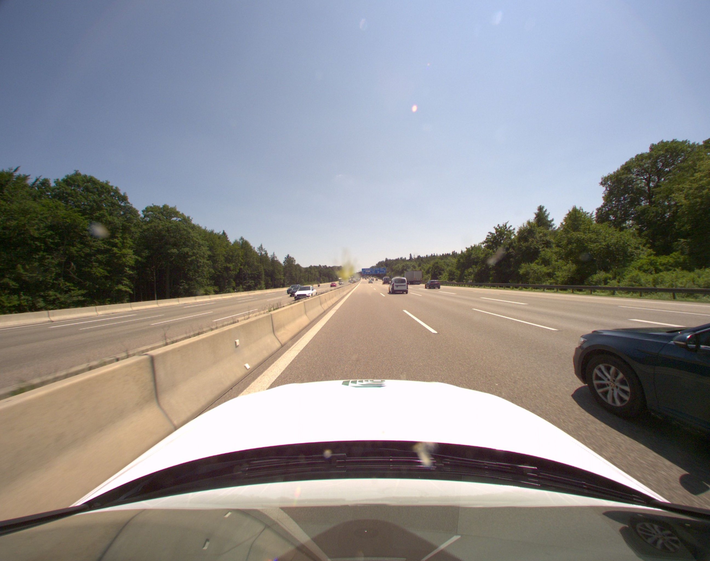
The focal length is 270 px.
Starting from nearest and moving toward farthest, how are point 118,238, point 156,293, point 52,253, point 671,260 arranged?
point 671,260
point 52,253
point 118,238
point 156,293

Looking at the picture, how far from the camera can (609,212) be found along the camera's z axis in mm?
43720

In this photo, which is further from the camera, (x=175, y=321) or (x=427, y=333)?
(x=175, y=321)

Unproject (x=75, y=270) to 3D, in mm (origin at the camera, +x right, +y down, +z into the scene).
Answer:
(-47818, -1431, 44603)

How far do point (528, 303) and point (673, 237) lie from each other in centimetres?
3259

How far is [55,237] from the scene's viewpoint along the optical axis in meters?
40.9

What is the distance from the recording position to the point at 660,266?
25929mm

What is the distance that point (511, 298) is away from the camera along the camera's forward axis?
19990mm

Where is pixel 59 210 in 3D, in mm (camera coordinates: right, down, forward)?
(-46409, -10414, 41085)

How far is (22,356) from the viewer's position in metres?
8.10

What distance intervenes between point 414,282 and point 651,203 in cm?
4682

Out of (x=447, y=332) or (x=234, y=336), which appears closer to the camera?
(x=234, y=336)

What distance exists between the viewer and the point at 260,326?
548 centimetres

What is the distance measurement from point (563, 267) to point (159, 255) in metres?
74.9

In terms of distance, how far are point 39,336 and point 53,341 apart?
269 centimetres

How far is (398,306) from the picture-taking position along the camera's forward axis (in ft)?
49.9

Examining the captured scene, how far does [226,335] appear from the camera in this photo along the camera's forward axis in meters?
4.22

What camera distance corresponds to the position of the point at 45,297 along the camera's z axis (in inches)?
1779

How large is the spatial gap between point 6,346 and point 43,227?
45.2 m

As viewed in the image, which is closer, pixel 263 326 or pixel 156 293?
pixel 263 326

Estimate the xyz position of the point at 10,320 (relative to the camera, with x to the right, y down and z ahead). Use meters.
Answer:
(-23.83, 2.83, 18.13)

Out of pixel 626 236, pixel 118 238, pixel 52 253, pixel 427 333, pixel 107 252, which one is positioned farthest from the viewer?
pixel 107 252

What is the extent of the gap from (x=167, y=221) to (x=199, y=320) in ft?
189
